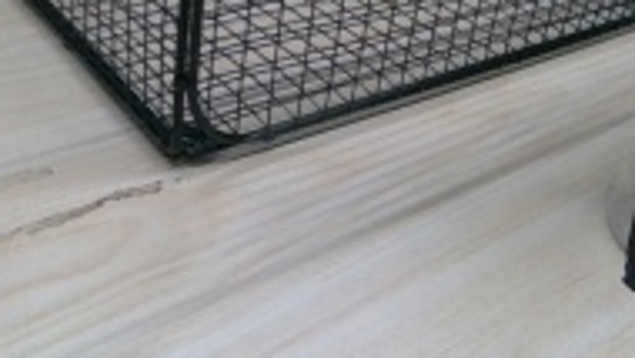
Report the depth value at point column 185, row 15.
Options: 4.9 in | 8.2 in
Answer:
8.2 in
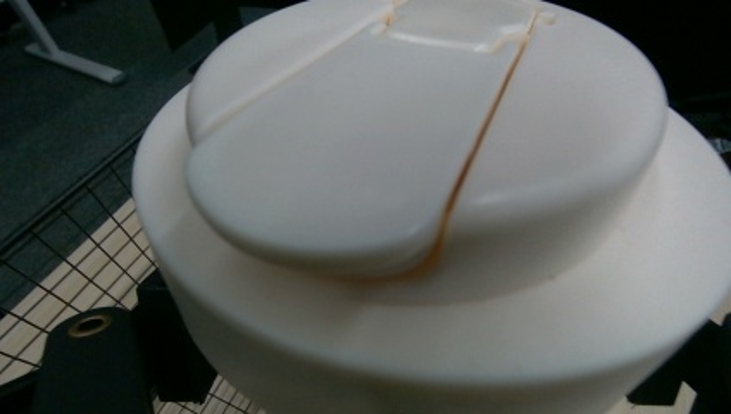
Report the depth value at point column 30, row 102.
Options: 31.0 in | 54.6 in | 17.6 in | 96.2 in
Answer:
54.6 in
